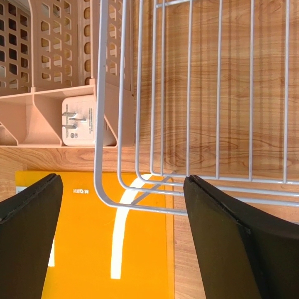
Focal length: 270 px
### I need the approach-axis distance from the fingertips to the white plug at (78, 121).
13.4 cm.

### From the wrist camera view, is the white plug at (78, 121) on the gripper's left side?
Yes.

